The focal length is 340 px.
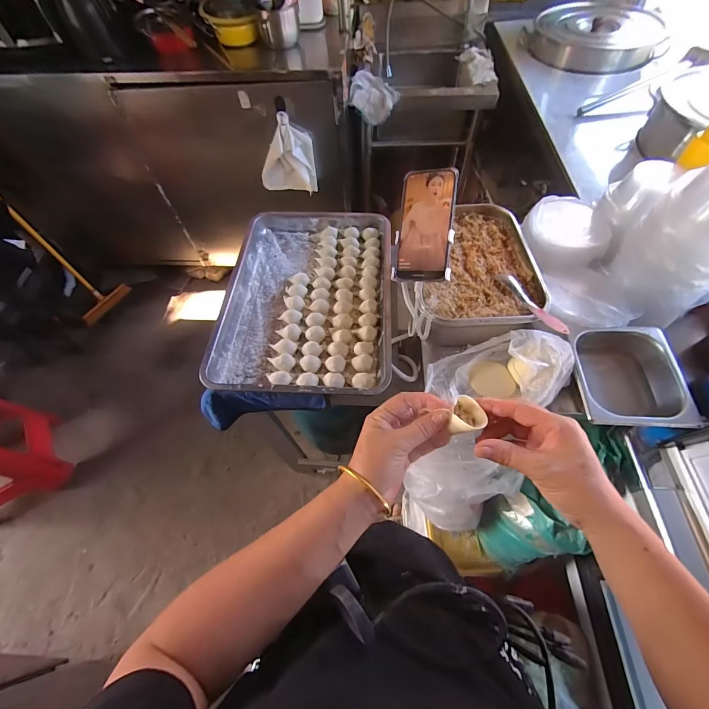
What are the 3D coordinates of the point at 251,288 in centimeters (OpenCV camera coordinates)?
(-23.2, -15.0, 76.6)

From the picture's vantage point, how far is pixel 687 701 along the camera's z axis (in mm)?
234

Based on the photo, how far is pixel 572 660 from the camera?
308mm

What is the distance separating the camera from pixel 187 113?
1.228 metres

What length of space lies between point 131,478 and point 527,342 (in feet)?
4.600

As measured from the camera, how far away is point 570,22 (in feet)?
3.829

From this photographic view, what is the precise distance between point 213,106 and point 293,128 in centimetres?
34.7

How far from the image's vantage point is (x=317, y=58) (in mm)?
1265

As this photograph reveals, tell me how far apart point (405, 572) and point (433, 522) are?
538 millimetres

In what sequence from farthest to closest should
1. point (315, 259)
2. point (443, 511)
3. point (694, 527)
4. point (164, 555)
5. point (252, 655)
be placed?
1. point (164, 555)
2. point (315, 259)
3. point (443, 511)
4. point (694, 527)
5. point (252, 655)

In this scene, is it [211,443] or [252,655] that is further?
[211,443]

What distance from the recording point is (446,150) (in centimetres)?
157.8

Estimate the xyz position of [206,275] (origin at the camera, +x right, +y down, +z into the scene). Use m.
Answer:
(-0.800, -0.429, 1.832)

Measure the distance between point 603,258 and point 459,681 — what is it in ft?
2.390

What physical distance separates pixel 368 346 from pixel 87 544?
1219 mm

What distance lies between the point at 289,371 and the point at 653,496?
62.3 centimetres

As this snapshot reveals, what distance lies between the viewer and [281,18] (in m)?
1.086

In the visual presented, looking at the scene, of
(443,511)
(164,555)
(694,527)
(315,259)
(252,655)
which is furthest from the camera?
(164,555)

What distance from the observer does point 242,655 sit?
0.869 feet

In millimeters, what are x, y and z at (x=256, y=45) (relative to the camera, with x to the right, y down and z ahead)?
(-326, -1033, 1134)

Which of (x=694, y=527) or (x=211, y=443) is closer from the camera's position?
(x=694, y=527)

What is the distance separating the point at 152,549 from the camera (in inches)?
47.31

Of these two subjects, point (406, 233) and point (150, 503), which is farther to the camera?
point (150, 503)
